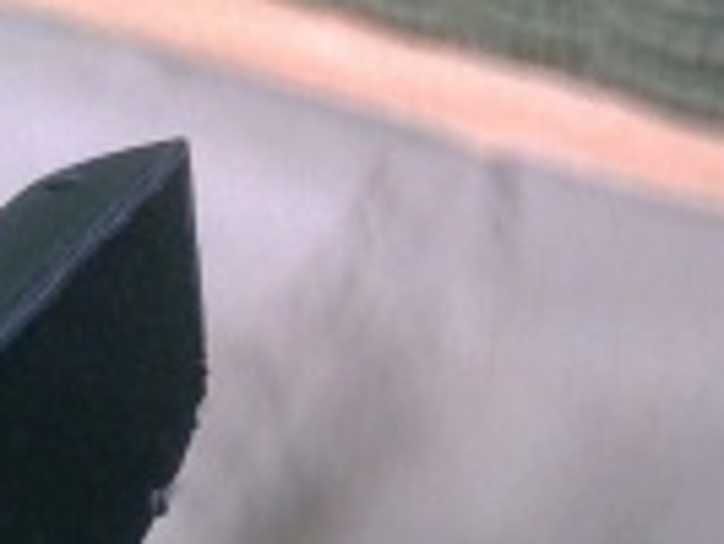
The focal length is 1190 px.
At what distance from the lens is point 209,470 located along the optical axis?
0.170 metres

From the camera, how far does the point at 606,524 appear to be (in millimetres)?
154

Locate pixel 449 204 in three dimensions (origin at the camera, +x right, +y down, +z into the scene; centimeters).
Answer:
(1.4, -1.1, 18.9)

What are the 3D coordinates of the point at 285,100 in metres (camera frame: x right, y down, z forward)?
(-0.012, -0.030, 0.208)

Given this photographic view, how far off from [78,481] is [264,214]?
0.118m

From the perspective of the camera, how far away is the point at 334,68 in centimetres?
21.1

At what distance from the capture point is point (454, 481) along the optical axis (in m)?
0.162

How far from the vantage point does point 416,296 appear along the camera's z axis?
180mm

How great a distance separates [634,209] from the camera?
0.593 feet

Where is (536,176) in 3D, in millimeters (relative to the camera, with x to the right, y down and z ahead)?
(28, -15, 188)

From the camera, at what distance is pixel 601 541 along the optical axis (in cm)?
15.3

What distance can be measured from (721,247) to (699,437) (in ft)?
0.104

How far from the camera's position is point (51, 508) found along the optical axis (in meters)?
0.076

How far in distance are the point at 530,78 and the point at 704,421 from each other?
0.231 ft

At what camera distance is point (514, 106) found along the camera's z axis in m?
0.198

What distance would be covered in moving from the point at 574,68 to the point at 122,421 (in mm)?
130

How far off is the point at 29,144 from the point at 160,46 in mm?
29
